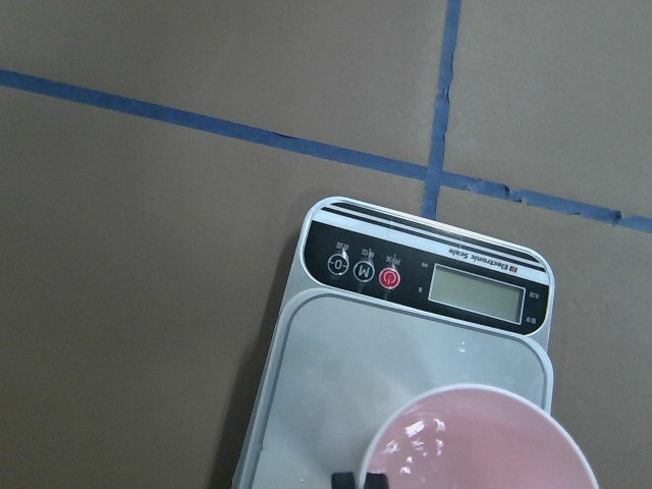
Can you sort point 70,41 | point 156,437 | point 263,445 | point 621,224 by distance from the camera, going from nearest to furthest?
1. point 263,445
2. point 156,437
3. point 70,41
4. point 621,224

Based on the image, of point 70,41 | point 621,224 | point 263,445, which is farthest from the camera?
point 621,224

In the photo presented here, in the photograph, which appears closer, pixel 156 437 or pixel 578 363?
pixel 156 437

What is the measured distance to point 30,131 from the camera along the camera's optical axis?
0.885ft

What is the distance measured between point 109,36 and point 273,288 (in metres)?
0.185

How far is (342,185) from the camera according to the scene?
0.945 feet

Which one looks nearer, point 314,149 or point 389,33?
point 314,149

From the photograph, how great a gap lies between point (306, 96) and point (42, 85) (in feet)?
0.508

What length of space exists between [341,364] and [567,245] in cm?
17.0

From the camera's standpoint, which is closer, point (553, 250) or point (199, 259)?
point (199, 259)

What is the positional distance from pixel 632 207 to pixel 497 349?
0.504 feet

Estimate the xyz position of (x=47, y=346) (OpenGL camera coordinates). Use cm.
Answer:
(-14.6, -5.2, -24.7)

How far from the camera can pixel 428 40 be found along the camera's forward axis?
31.8 cm

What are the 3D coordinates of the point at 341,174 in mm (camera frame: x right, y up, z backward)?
(9, 44, -290)

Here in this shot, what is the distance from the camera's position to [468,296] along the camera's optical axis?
0.858 feet

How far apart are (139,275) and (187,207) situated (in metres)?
0.047

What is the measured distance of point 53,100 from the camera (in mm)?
275

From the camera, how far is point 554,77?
0.326 metres

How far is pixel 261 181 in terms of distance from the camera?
28.2 centimetres

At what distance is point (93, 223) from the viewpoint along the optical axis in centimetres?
26.4

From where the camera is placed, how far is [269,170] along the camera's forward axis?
0.284 m

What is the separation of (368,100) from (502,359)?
0.573 ft

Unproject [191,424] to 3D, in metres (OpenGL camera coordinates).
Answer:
(-0.071, -0.093, -0.249)
